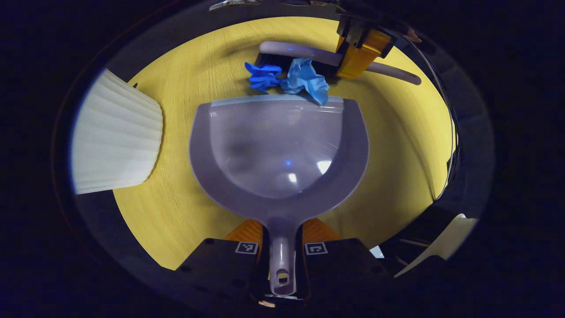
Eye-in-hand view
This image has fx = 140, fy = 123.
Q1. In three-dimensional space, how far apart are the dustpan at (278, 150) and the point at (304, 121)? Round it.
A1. 0.05 m

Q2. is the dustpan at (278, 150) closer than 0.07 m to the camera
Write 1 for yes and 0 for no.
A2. 0

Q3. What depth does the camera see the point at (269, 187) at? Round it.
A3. 0.15 m

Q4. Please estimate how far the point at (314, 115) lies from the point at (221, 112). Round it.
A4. 0.11 m

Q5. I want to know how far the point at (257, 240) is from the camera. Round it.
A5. 0.09 m

